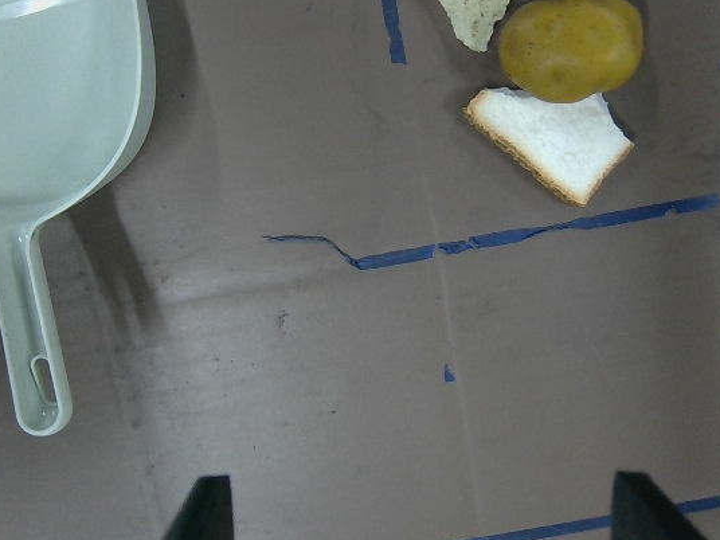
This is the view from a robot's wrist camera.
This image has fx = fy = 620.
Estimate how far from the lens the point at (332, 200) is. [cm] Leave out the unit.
45.2
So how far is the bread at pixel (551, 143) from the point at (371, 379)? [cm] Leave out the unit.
21.7
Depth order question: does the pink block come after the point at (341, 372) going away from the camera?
no pink block in view
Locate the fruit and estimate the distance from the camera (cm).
(572, 42), 37.8 cm
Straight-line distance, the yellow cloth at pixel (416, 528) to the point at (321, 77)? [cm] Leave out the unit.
not in frame
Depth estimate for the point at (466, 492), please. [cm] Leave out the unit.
49.2
